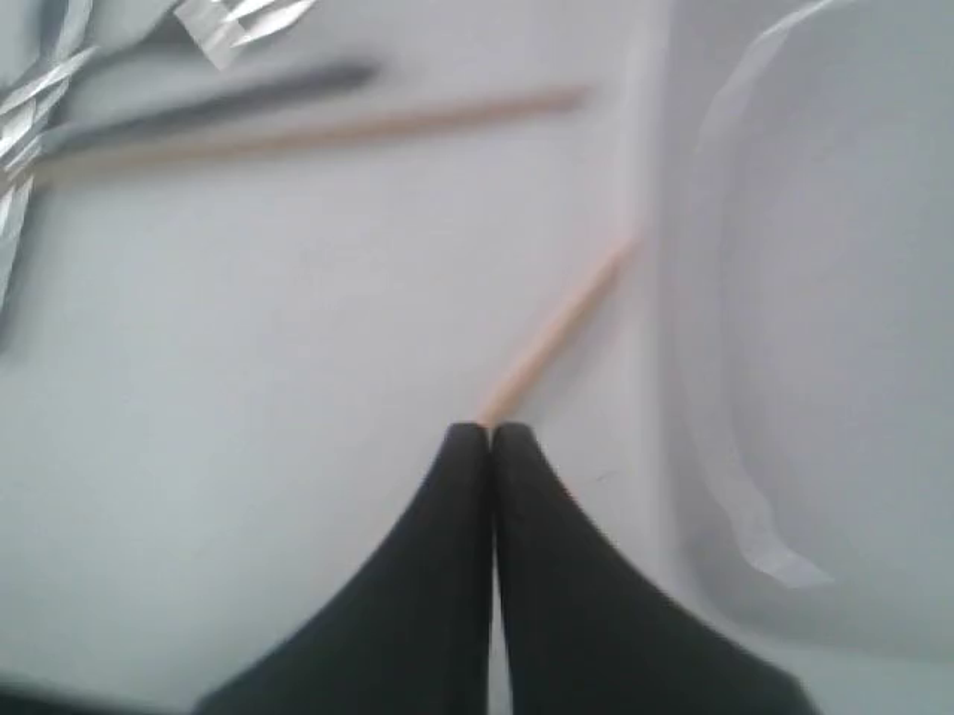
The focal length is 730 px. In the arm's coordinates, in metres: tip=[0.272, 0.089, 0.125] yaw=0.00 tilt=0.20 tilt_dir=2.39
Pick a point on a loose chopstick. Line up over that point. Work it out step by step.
Loose chopstick: at (559, 332)
Spot straight below the gripper: (526, 340)
Offset right in the picture ≈ 0.011 m
Offset up in the picture ≈ 0.003 m
Picture right, in the arm's axes = (cos(yaw), sin(yaw)) = (cos(0.00), sin(0.00)) = (1.000, 0.000)
Picture up, in the arm's axes = (-sin(yaw), cos(yaw)) = (0.000, 1.000)
Move = offset right × picture right + offset up × picture up = 0.011 × (1.000, 0.000) + 0.003 × (0.000, 1.000) = (0.011, 0.003) m
New position = tip + move = (0.272, 0.089) + (0.011, 0.003) = (0.283, 0.092) m
Length of the move = √(0.011² + 0.003²) = 0.011 m
Lined up before moving (within 0.02 m)? 0.011 < 0.02, so yes
